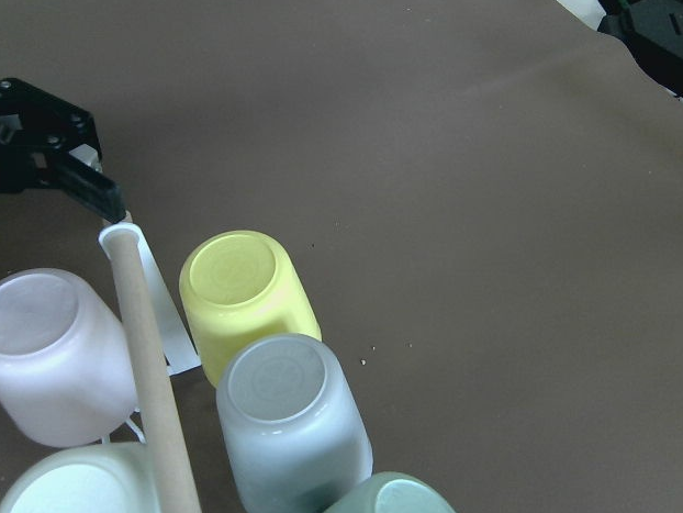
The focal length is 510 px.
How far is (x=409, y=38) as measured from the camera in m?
0.662

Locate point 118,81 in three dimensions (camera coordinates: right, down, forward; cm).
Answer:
(-26.1, -20.4, 59.4)

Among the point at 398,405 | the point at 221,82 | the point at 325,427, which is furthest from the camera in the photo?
the point at 221,82

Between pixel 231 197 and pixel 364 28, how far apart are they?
331 millimetres

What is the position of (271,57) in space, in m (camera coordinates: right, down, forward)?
(-0.086, -0.246, 0.630)

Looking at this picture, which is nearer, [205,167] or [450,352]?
[450,352]

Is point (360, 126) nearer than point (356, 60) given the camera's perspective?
Yes

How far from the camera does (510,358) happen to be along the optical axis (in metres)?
0.407

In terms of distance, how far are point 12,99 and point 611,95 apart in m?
0.610

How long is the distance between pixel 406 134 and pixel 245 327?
37.1 centimetres

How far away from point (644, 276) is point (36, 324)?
47.0 centimetres

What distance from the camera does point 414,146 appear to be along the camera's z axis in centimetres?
54.5

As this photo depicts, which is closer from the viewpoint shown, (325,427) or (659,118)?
(325,427)

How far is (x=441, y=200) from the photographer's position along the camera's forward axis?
0.502 metres

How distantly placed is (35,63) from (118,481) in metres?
0.590

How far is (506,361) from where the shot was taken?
0.405m

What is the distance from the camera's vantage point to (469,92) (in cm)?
60.1

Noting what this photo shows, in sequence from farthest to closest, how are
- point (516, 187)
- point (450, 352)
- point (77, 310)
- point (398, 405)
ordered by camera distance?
1. point (516, 187)
2. point (450, 352)
3. point (398, 405)
4. point (77, 310)

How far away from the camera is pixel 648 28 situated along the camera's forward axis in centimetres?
65.4

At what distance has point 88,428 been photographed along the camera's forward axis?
0.858ft

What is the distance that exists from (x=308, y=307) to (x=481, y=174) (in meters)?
0.309

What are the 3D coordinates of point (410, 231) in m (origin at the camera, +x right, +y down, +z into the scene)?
(0.065, -0.024, 0.478)

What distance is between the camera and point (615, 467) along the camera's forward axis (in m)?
0.361
